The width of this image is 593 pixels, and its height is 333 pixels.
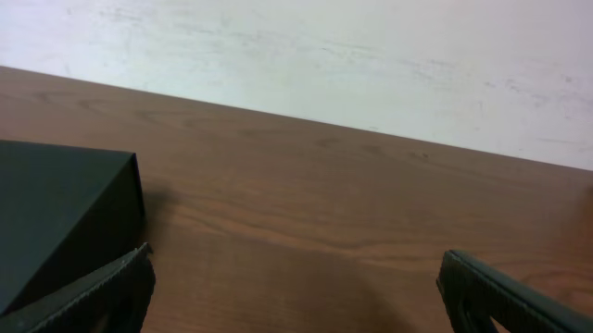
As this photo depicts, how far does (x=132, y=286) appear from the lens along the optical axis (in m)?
0.083

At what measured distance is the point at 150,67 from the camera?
59.4cm

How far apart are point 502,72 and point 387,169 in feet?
0.899

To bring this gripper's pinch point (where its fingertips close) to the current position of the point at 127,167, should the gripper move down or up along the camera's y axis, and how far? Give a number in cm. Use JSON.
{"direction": "up", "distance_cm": 3.2}

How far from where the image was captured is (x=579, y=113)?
0.539 m

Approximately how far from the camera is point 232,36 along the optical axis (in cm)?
54.1

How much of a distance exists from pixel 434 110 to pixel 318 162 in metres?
0.264

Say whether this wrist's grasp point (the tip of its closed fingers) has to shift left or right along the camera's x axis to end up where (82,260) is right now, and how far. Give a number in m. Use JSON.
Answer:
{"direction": "left", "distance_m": 0.154}

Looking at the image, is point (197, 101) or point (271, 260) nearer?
point (271, 260)

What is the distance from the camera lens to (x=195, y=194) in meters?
0.374

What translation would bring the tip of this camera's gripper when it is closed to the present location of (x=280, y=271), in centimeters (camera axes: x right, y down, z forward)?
(-1.3, 6.9, 19.8)

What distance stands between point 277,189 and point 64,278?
0.248 meters

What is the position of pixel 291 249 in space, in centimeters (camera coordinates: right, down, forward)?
(-0.3, 8.9, 31.9)

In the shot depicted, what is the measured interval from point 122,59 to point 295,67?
1.136ft

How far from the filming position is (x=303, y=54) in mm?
542

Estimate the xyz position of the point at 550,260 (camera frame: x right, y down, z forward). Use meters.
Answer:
(0.308, 0.114, 0.356)

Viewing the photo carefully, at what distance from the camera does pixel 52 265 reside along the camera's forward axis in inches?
7.35

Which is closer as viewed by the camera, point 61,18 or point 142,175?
point 142,175

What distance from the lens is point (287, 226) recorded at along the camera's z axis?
348 millimetres

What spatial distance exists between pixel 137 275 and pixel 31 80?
729 mm

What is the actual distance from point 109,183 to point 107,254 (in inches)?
2.42

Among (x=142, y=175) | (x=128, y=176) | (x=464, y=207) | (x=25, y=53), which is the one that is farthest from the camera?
(x=25, y=53)

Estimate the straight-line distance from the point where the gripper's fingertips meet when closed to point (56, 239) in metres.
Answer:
0.186

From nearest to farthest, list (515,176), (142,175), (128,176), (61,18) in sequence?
(128,176) < (142,175) < (515,176) < (61,18)

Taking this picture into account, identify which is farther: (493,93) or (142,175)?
(493,93)

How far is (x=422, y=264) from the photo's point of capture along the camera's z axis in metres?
0.325

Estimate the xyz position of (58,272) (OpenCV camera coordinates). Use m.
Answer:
(-0.152, 0.070, 0.193)
